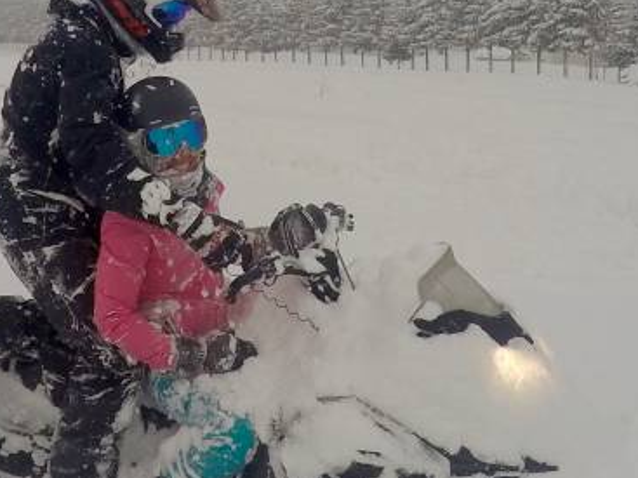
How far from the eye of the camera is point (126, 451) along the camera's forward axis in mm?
3626

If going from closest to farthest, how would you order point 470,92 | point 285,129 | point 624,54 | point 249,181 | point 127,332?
point 127,332, point 249,181, point 285,129, point 470,92, point 624,54

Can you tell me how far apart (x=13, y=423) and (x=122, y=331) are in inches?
37.7

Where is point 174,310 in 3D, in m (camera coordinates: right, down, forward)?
(-0.59, 0.29, 3.43)

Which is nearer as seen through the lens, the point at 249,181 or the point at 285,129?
the point at 249,181

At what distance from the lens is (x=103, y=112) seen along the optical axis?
127 inches

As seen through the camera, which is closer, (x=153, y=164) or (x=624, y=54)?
(x=153, y=164)

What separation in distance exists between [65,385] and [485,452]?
1.79 metres

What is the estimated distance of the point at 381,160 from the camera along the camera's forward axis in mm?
14281

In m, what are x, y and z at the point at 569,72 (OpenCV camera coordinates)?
(15.10, -10.05, 57.53)

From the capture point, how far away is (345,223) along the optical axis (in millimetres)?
3620

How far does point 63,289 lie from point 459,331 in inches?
61.7

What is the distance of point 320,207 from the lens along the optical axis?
140 inches

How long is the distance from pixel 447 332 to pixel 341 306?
0.45m

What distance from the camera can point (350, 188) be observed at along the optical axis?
1277 centimetres

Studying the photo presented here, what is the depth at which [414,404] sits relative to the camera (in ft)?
10.5

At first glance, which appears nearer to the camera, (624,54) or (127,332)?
(127,332)

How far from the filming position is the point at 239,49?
69.5 m

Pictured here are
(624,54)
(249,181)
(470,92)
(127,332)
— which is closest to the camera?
(127,332)

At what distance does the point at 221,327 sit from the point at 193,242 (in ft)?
1.53

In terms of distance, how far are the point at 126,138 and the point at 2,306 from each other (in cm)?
105

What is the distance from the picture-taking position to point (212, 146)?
14.3 m

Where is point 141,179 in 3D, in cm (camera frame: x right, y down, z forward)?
(-65, -22, 313)
